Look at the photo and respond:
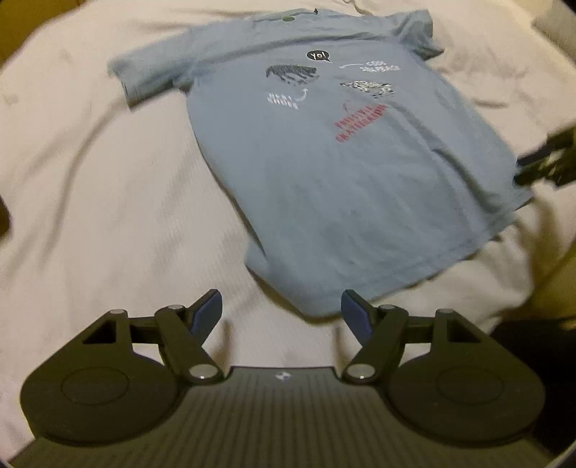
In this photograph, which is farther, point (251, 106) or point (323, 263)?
point (251, 106)

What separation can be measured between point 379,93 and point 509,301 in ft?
0.985

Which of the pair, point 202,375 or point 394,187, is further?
point 394,187

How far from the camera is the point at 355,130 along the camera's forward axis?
0.880 feet

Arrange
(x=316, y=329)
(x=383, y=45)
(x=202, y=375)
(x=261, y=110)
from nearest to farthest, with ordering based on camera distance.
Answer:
(x=202, y=375)
(x=316, y=329)
(x=261, y=110)
(x=383, y=45)

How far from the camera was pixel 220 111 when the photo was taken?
281mm

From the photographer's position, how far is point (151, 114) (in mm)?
283

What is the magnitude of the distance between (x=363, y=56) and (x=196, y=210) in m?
0.376

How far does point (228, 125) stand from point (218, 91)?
72mm

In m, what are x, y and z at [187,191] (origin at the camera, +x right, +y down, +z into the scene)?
(-0.091, -0.041, 0.238)

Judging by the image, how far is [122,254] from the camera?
209 millimetres

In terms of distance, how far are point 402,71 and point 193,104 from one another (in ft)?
1.110

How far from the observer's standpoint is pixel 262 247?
0.212 m

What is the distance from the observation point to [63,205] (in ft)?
0.745

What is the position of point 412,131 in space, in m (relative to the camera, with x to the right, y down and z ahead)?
(0.148, -0.122, 0.273)

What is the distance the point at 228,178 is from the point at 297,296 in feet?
0.400

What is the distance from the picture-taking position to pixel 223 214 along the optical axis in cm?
22.9

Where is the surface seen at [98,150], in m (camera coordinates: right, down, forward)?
(-0.228, -0.104, 0.260)

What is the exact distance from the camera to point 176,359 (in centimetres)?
6.6

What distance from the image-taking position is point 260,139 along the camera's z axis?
0.261 metres

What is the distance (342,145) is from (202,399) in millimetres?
255

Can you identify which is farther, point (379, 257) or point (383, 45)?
point (383, 45)

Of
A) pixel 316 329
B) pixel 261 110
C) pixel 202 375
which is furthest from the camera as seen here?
pixel 261 110
